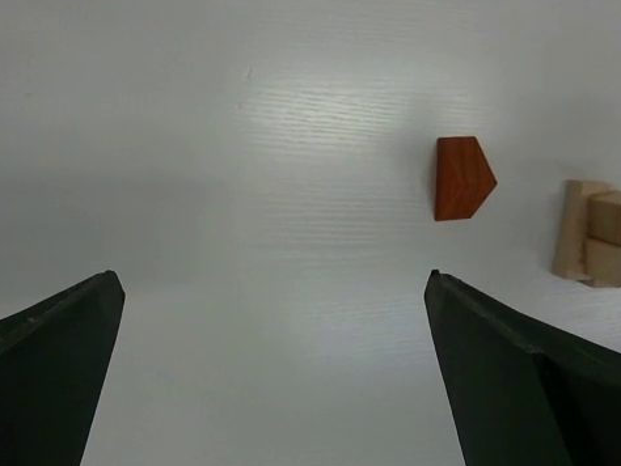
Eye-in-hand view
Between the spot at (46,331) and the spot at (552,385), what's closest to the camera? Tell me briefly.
That would be the spot at (552,385).
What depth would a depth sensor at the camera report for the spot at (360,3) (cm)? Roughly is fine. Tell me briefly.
I'd say 32 centimeters.
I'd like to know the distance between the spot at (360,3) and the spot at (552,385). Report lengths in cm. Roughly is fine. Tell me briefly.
Close to 29 centimeters.
